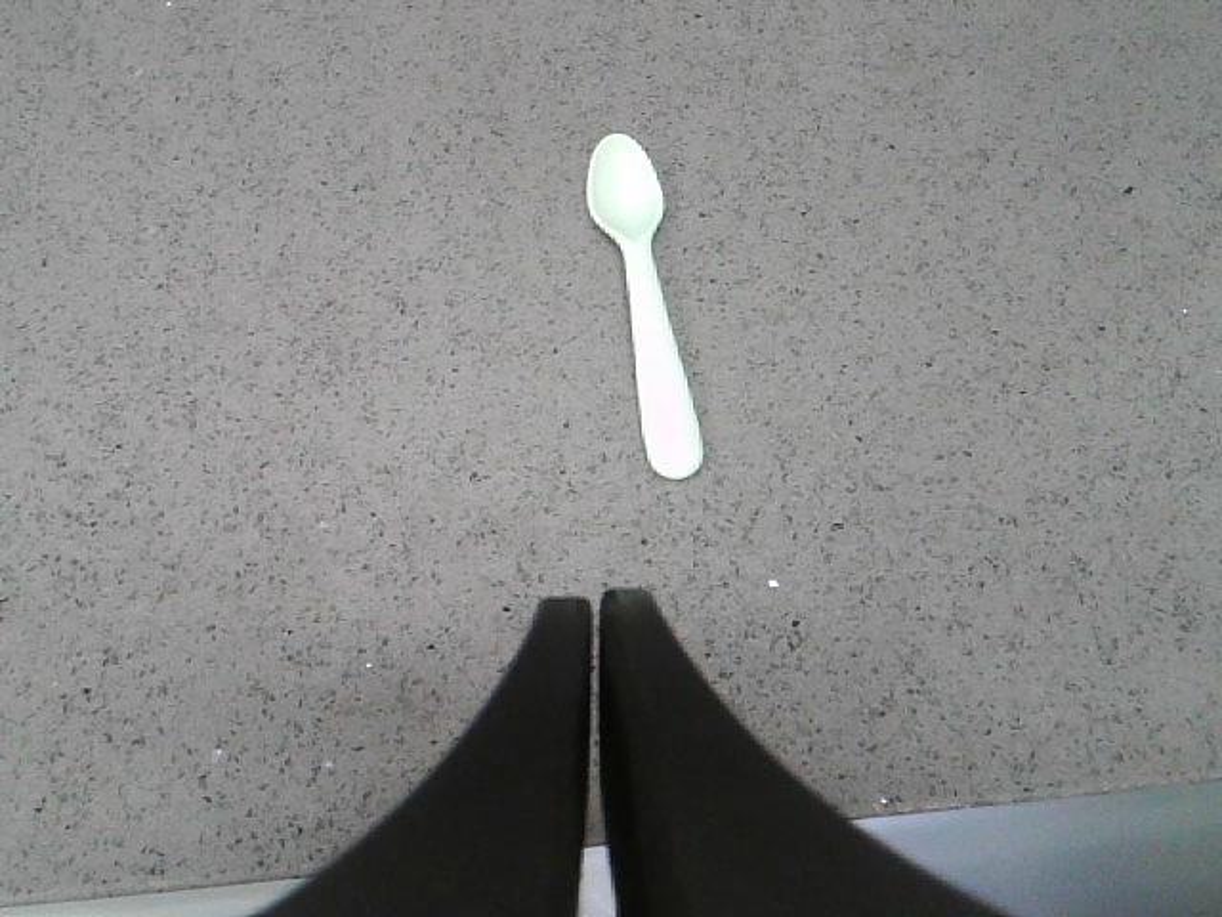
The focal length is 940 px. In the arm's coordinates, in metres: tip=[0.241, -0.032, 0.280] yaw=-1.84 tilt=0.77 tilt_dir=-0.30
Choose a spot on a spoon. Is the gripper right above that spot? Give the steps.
Spoon: at (648, 331)
Where the gripper would land: (551, 750)
Gap right in the picture: about 0.034 m
Gap up in the picture: about 0.155 m
Picture right, in the arm's axes = (cos(yaw), sin(yaw)) = (cos(-1.84), sin(-1.84)) = (-0.266, -0.964)
Picture up, in the arm's axes = (-sin(yaw), cos(yaw)) = (0.964, -0.266)
Move = gap right * picture right + gap up * picture up = 0.034 * (-0.266, -0.964) + 0.155 * (0.964, -0.266) = (0.140, -0.074) m
Target = tip + move = (0.241, -0.032) + (0.140, -0.074) = (0.381, -0.106) m
Length of the move = sqrt(0.140^2 + (-0.074)^2) = 0.158 m
Lined up (within 0.02 m)? 0.158 >= 0.02, so no
